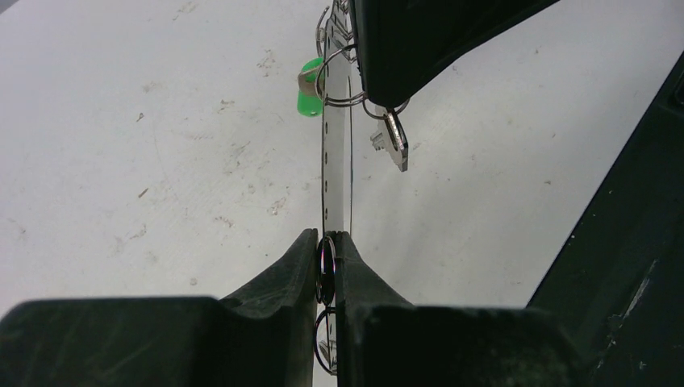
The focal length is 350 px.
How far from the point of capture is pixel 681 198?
0.303m

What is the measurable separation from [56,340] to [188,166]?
1.155 feet

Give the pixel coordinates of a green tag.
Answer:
(306, 100)

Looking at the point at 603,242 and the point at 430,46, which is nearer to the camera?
the point at 430,46

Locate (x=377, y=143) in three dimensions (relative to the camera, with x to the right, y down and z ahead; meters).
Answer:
(0.038, -0.054, 0.347)

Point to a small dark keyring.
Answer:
[327,270]

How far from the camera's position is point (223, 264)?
31.9 cm

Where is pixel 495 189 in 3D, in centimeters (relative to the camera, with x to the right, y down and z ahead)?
(14.4, -0.8, 32.3)

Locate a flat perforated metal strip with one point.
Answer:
(336,161)

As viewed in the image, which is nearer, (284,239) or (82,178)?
(284,239)

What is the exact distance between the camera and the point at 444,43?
91 millimetres

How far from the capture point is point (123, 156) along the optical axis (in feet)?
1.200

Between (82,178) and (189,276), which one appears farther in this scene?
(82,178)

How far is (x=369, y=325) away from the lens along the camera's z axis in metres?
0.032

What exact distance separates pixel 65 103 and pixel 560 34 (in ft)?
1.835

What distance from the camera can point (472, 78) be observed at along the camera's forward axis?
0.365 m

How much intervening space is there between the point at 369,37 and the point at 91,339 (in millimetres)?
83

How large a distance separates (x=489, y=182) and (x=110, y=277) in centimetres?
36.5

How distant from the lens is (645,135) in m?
0.327

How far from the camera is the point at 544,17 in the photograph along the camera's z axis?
0.385m
